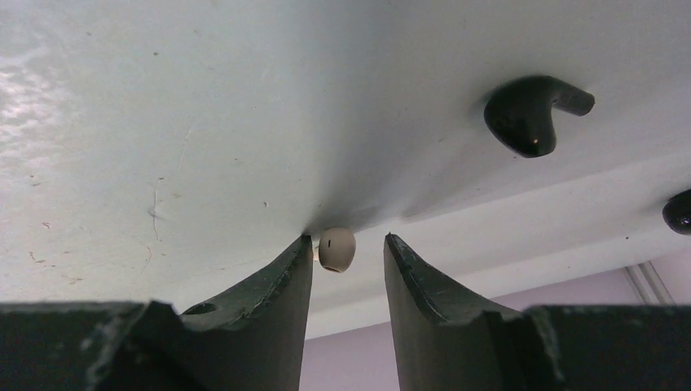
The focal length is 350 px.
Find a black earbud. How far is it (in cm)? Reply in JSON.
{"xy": [521, 102], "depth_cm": 8.0}
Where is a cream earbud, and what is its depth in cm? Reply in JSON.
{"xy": [336, 242], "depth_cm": 13.9}
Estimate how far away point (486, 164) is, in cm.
11.9
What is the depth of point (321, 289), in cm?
25.1
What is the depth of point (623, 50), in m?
0.079
